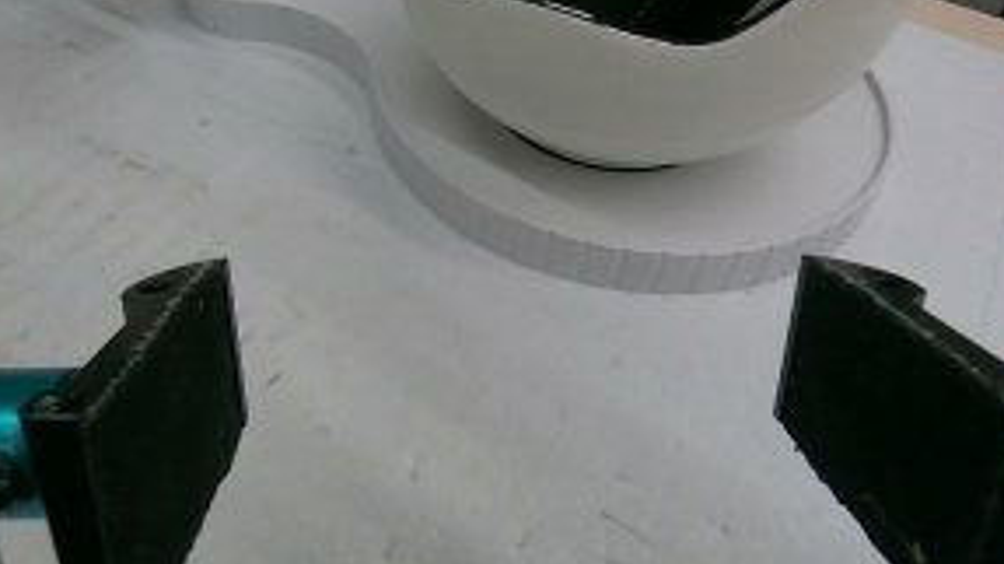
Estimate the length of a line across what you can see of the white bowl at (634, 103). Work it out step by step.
Real span ~ 10.4 cm
Edges: (428, 47), (879, 47)
Apparent span = 879 - 428 = 451 px
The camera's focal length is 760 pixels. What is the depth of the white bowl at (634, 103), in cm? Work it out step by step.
Distance from the camera = focal length * real span / apparent span = 760 * 10.4 / 451 = 17.5 cm
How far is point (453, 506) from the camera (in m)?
0.167
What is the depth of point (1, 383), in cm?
8.1
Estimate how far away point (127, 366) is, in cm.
7.8
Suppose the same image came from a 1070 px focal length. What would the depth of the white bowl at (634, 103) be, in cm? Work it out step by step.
Distance from the camera = focal length * real span / apparent span = 1070 * 10.4 / 451 = 24.7 cm
